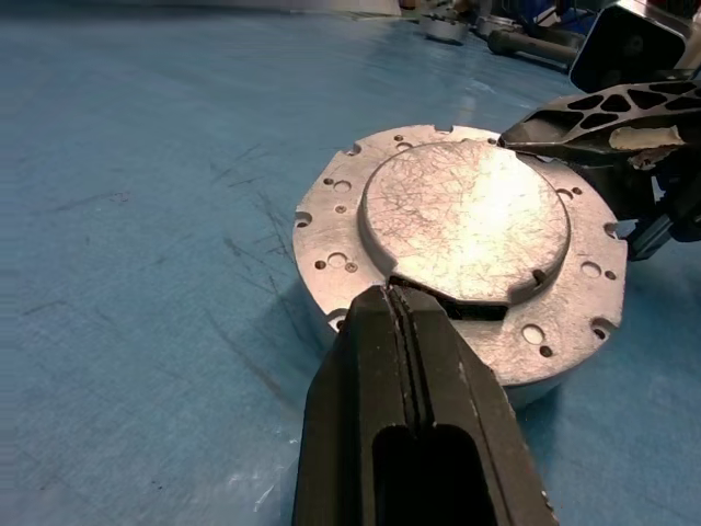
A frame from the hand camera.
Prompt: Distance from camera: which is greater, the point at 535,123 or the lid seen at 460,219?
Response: That's the point at 535,123.

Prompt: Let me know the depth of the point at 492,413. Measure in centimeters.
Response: Around 6.3 centimeters.

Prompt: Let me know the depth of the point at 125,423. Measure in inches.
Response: Close to 4.0 inches.

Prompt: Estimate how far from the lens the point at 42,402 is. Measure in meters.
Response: About 0.103 meters.

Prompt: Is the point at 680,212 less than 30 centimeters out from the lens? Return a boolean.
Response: True

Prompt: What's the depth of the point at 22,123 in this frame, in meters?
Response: Approximately 0.221 meters.

